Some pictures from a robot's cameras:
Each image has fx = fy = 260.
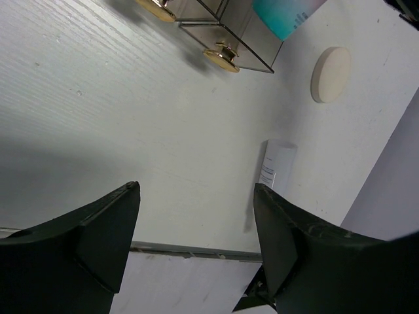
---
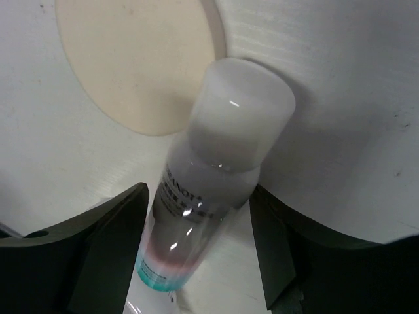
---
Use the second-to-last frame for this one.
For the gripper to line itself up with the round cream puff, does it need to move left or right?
right

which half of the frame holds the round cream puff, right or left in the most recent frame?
left

